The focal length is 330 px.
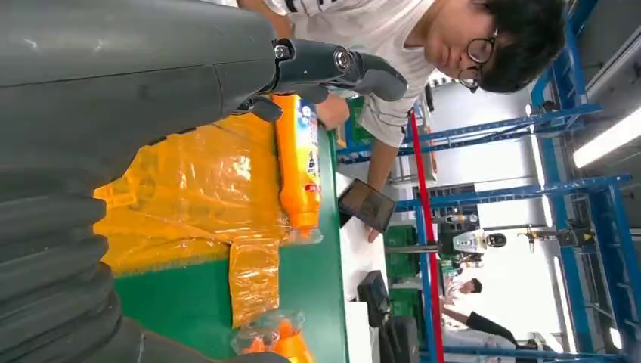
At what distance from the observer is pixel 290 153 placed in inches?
21.63

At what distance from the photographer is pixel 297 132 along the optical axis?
1.800ft
